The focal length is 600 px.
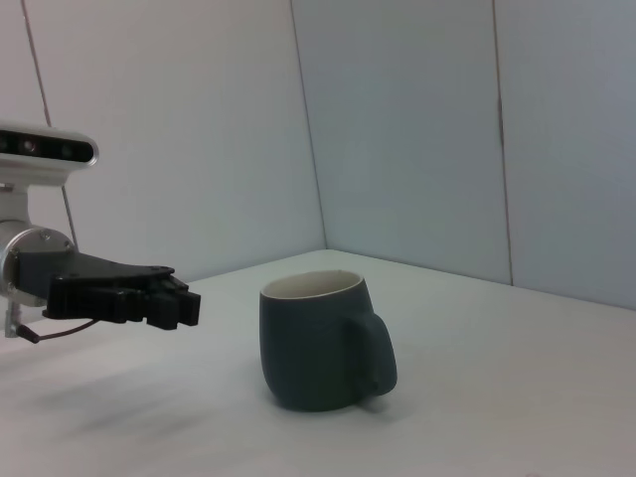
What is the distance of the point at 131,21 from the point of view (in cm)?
84.6

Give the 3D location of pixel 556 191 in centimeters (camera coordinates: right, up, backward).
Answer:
(23.3, 4.9, -61.2)

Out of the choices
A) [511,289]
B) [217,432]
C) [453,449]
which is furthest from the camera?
[511,289]

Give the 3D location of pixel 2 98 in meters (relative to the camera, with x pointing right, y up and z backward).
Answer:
(-0.413, 0.181, -0.779)

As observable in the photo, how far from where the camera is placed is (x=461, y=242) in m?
0.741

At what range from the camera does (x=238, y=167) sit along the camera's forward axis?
0.944 metres

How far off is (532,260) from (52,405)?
492 mm

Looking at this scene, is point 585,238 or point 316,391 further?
point 585,238

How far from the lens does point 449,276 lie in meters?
0.761

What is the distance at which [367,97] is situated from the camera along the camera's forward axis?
0.841 meters

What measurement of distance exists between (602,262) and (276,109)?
0.565 meters

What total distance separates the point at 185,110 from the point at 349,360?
0.578m

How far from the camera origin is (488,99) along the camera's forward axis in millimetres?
661

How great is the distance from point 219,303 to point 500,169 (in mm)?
379

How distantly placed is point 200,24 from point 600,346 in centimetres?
69.9

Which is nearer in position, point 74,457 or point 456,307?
point 74,457

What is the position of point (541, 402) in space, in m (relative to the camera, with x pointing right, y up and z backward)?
(0.150, -0.113, -0.421)

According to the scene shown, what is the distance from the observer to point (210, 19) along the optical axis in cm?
90.1

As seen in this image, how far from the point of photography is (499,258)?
2.282 feet

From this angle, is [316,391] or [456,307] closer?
[316,391]

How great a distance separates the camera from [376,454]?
15.01 inches

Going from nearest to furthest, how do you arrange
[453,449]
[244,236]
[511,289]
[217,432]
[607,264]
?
[453,449] < [217,432] < [607,264] < [511,289] < [244,236]

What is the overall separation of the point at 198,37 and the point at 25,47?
0.234 m
